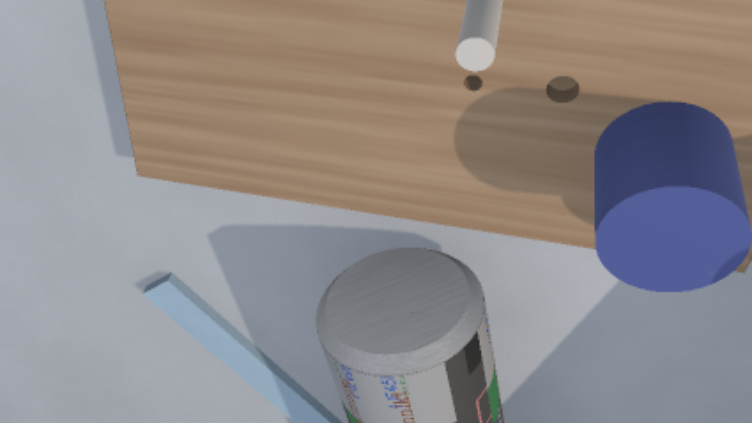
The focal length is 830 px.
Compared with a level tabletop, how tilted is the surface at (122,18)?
Around 0 degrees
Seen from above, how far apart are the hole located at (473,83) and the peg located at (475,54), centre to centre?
Around 3 cm
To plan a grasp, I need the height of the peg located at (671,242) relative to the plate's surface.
Around 3 cm
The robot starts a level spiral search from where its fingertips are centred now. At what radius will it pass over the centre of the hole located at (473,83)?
Around 3 cm
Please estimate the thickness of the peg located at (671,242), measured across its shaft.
Around 3 cm
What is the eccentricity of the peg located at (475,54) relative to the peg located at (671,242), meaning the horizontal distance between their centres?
Around 7 cm
